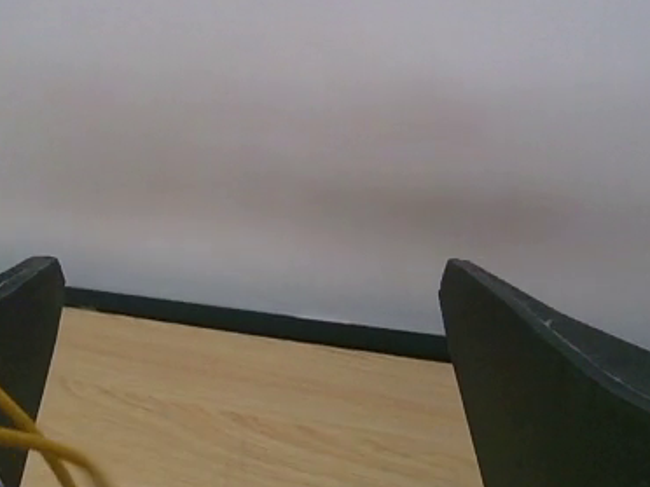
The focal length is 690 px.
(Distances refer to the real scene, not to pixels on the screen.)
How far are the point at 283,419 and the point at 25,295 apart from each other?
1.266ft

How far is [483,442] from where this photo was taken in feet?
0.428

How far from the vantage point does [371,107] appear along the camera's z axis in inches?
16.93

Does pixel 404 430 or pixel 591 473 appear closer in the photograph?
pixel 591 473

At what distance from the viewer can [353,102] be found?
0.429m

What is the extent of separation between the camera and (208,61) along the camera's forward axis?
0.432 metres

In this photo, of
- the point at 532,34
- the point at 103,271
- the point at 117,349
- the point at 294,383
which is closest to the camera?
the point at 532,34

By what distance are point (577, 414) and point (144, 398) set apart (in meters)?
0.466

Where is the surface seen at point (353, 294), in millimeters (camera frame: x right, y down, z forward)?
(22, 39, 552)

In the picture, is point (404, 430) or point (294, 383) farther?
point (294, 383)

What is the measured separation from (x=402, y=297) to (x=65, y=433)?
27.1 cm

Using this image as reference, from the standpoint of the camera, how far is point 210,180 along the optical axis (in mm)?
505

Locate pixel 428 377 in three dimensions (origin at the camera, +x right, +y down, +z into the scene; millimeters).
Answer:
(73, 95, 505)

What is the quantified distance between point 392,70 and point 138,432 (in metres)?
0.307

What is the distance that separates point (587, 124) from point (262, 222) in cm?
23.7

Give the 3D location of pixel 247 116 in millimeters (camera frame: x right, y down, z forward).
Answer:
(-53, -86, 455)

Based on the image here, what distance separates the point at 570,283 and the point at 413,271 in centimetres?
10.9

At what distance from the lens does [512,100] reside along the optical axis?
0.405 m

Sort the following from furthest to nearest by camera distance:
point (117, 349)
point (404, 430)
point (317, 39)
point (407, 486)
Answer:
point (117, 349) → point (404, 430) → point (407, 486) → point (317, 39)

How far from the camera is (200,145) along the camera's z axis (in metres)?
0.484

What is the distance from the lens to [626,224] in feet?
1.470

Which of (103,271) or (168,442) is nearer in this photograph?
(168,442)

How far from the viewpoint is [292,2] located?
0.391 metres
